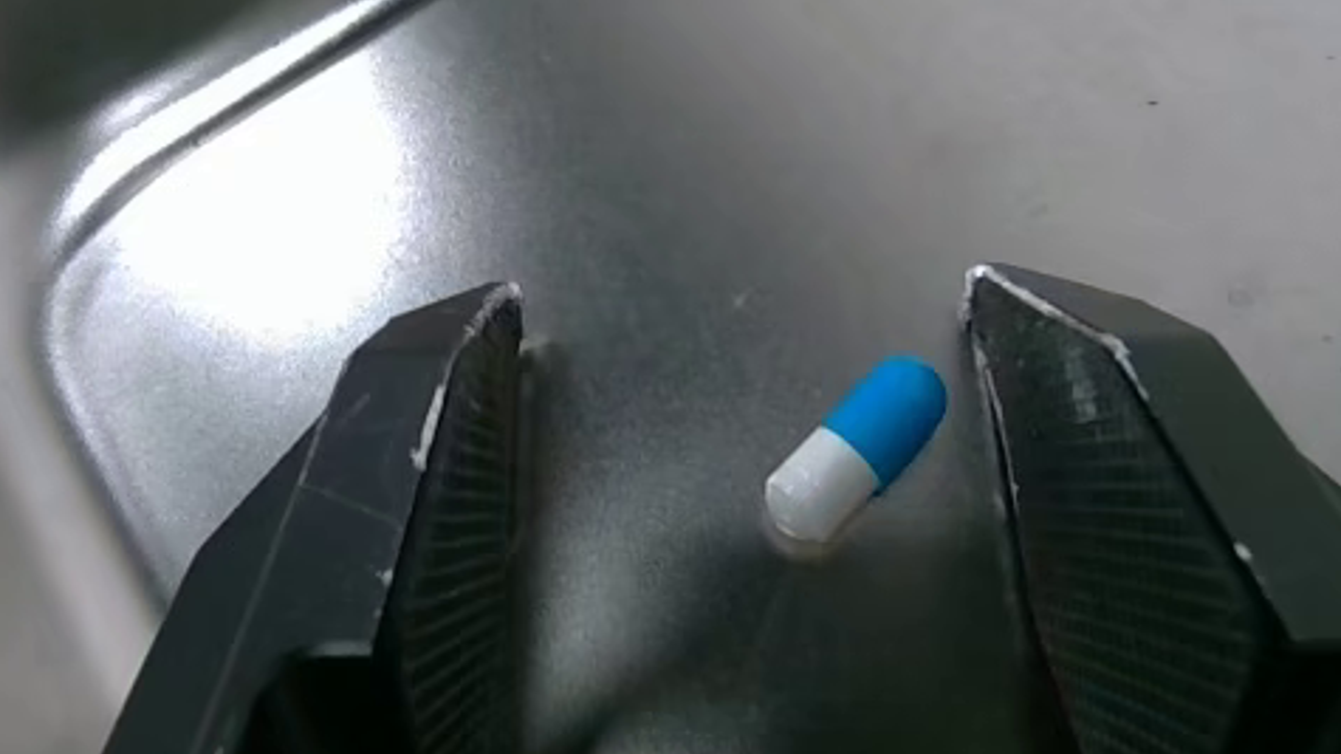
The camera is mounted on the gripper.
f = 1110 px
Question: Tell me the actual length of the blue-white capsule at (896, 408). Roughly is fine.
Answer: 0.02m.

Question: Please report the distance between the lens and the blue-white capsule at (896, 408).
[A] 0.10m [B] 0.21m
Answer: [A] 0.10m

